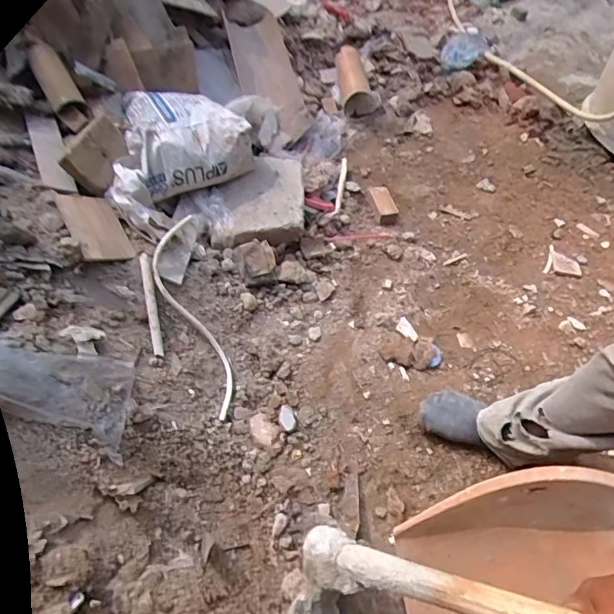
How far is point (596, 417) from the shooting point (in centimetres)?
65.9

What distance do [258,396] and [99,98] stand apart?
67.9cm

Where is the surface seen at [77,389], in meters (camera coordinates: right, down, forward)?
(-0.327, 0.118, 0.670)

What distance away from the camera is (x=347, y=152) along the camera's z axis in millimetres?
1352

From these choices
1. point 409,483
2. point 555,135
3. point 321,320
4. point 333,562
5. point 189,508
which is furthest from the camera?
point 555,135

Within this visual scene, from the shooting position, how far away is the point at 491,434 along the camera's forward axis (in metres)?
0.796

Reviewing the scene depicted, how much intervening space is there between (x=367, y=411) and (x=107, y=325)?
48.5 centimetres

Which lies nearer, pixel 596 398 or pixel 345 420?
pixel 596 398

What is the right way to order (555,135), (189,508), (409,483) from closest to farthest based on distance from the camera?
(189,508)
(409,483)
(555,135)

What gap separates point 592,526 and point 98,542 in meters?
0.719

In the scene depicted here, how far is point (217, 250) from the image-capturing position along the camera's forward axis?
0.964 meters

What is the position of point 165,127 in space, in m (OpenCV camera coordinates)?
(-0.276, -0.351, 0.919)

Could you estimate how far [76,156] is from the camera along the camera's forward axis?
2.681ft

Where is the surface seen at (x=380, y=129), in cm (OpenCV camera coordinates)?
(22.2, -53.5, 141.7)

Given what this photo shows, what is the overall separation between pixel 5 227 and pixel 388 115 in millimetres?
1133

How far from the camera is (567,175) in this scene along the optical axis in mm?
1350

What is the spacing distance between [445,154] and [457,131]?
0.386ft

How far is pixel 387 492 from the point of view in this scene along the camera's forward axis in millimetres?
807

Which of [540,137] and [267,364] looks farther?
[540,137]

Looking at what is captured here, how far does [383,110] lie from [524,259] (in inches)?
25.49

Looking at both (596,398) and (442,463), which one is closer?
(596,398)

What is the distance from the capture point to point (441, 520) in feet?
2.363

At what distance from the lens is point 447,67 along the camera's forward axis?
152.1 centimetres
